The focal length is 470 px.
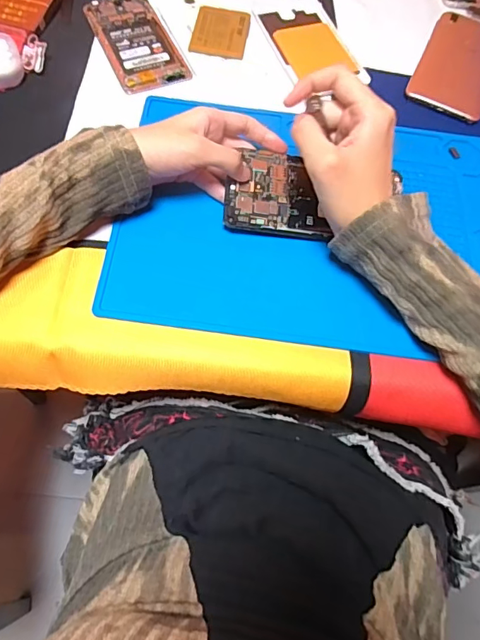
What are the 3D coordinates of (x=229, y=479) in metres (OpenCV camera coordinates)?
(-0.009, 0.117, 0.365)

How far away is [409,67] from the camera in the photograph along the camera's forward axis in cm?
47.8

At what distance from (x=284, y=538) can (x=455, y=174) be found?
1.097 feet

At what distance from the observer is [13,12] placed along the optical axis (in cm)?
43.9

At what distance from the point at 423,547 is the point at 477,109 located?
394 mm

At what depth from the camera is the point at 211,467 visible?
37.0 cm

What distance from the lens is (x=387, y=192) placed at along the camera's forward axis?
0.326 m

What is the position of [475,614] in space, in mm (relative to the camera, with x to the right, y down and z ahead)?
(450, 563, 1006)

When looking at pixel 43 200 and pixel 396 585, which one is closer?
pixel 43 200

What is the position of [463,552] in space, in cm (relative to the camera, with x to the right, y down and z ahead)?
(20.0, 20.8, 46.5)

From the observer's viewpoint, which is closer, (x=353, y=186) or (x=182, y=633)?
(x=182, y=633)

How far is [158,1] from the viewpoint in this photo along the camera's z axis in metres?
0.479

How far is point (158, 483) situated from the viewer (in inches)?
14.54

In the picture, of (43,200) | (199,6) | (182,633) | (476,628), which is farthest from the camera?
(476,628)

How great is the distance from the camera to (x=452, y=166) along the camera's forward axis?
43.2cm

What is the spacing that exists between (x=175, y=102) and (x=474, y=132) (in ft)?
0.939

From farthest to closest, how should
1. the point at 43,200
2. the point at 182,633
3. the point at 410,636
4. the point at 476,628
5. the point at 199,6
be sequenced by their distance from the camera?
the point at 476,628 > the point at 199,6 > the point at 410,636 > the point at 43,200 > the point at 182,633

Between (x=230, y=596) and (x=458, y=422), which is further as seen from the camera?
(x=458, y=422)

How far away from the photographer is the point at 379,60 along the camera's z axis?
0.478 metres

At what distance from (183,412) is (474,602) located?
35.34 inches

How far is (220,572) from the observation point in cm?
32.2

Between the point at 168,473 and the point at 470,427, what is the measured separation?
0.224 m

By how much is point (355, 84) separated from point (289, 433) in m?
0.262
